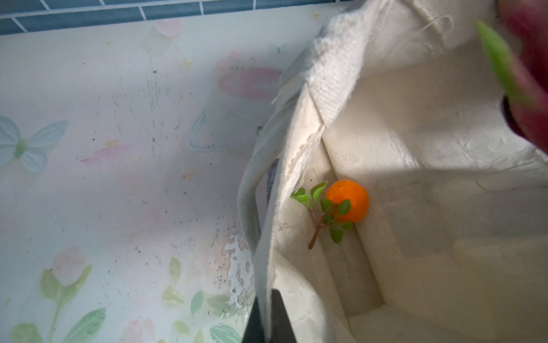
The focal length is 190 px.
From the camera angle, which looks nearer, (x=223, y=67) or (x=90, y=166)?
(x=90, y=166)

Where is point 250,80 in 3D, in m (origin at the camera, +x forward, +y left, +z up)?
(0.385, 0.036, 0.191)

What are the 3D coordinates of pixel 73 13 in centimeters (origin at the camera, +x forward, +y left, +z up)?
(38.0, 38.5, 31.3)

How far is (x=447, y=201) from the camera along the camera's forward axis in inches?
8.65

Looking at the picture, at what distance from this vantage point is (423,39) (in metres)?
0.133

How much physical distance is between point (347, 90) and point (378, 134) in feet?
0.712

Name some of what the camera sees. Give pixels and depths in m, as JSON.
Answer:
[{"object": "orange", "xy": [357, 197], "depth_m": 0.274}]

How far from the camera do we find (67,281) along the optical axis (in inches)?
10.06

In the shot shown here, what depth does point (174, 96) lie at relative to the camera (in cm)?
35.2

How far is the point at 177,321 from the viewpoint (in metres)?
0.258

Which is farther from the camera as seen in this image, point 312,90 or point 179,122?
point 179,122

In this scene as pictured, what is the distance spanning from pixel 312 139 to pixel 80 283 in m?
0.352

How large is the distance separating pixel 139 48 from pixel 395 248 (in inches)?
21.23

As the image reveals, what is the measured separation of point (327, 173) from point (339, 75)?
9.77 inches

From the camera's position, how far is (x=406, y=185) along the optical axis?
0.251 m

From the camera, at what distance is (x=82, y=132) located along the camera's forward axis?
1.026 ft

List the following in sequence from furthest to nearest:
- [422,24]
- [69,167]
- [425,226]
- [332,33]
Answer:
[69,167]
[425,226]
[422,24]
[332,33]

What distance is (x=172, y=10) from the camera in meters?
0.419
